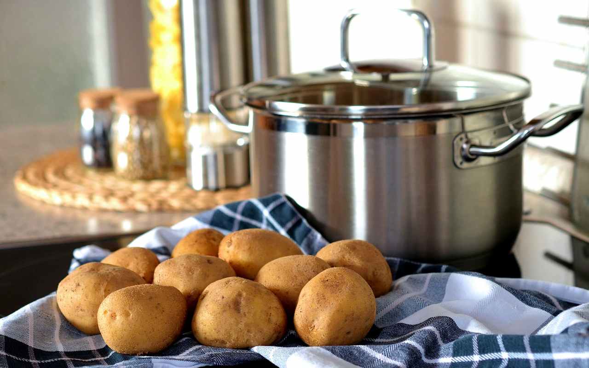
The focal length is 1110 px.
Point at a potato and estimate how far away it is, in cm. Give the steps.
Pixel: (238, 315)
Edges: (194, 313), (285, 316)
Apparent span = √((285 − 194)² + (316 − 313)²) = 91 px
Actual span ≈ 6.5 cm
Depth = focal length × actual span ÷ apparent span = 1110 × 6.5 ÷ 91 = 79.3 cm
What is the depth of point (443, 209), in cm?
92.8
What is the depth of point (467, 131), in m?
0.923
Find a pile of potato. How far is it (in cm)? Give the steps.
Pixel: (227, 292)
Edges: (57, 299), (389, 285)
Apparent span = √((389 − 57)² + (299 − 285)²) = 332 px
Actual span ≈ 24.4 cm
Depth = focal length × actual span ÷ apparent span = 1110 × 24.4 ÷ 332 = 81.6 cm
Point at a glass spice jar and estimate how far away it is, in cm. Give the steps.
Pixel: (139, 136)
Edges: (134, 89), (142, 179)
Apparent span = √((142 − 134)² + (179 − 89)²) = 90 px
Actual span ≈ 11.2 cm
Depth = focal length × actual span ÷ apparent span = 1110 × 11.2 ÷ 90 = 138.1 cm
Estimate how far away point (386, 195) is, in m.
0.922
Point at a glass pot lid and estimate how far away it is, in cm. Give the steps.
Pixel: (386, 88)
Edges: (242, 92), (527, 81)
Apparent span = √((527 − 242)² + (92 − 81)²) = 285 px
Actual span ≈ 25.3 cm
Depth = focal length × actual span ÷ apparent span = 1110 × 25.3 ÷ 285 = 98.5 cm
